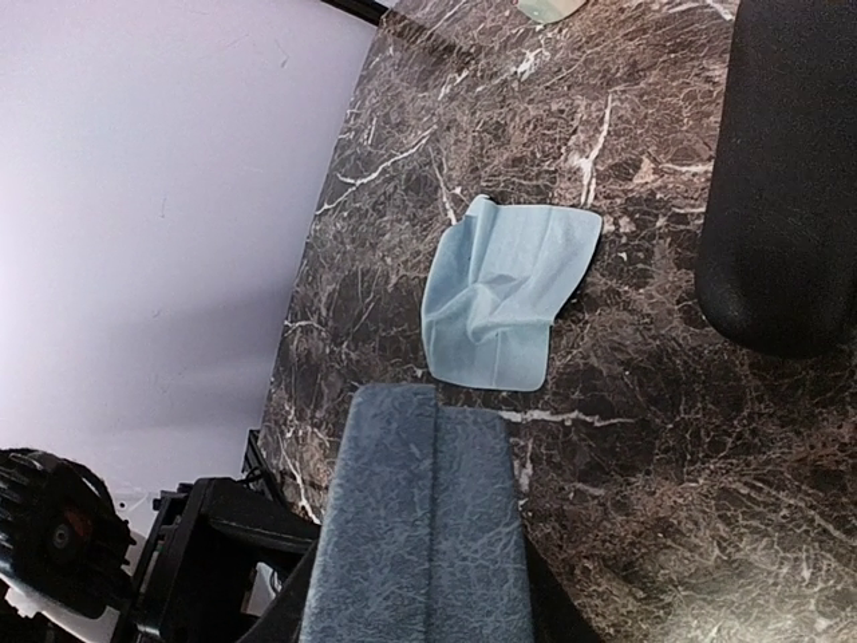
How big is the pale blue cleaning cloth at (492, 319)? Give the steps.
True size ≈ 11.6 cm
Edges: (470, 385), (531, 205)
Size in pixels = √((531 − 470)² + (385 − 205)²) = 190 px
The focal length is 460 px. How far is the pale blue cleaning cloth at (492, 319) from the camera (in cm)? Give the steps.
Distance = focal length × true size / size in pixels = 460 × 11.6 / 190 = 28.1 cm
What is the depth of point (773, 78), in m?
0.115
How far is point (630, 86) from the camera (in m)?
0.215
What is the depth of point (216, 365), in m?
0.647
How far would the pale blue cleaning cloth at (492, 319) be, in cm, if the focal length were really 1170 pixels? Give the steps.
Distance = focal length × true size / size in pixels = 1170 × 11.6 / 190 = 71.4 cm
